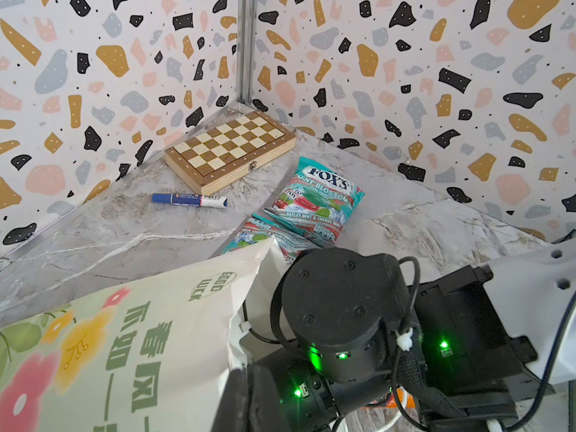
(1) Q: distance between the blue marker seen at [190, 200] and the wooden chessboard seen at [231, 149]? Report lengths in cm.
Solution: 13.5
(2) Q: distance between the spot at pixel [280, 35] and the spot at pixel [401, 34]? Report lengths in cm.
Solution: 25.2
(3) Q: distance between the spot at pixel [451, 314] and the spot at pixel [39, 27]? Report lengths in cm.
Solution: 53.3
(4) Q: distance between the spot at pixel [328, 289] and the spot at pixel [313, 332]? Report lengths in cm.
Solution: 2.5
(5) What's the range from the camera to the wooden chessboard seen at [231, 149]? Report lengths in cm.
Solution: 62.7
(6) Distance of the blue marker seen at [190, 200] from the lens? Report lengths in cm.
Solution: 55.0
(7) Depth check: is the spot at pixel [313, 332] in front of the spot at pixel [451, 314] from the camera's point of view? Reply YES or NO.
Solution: YES
